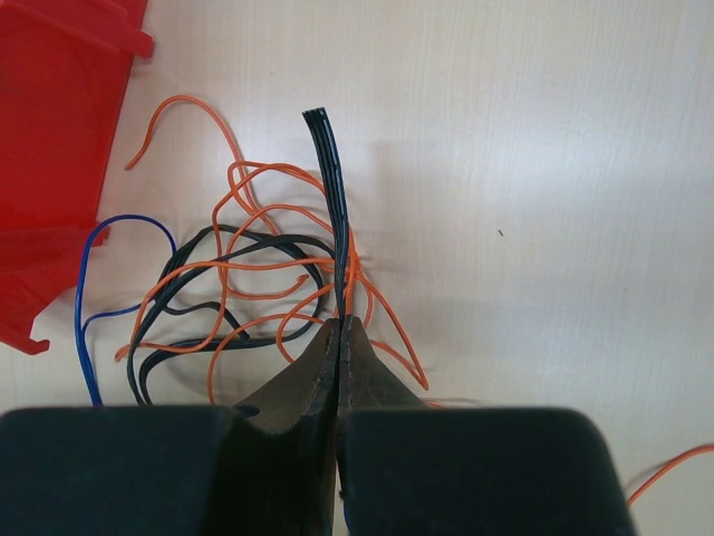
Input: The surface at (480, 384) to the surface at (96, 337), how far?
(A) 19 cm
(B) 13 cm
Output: (A) 19 cm
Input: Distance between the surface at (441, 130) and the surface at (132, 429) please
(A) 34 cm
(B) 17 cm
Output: (B) 17 cm
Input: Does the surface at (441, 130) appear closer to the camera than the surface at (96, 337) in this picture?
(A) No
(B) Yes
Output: (B) Yes
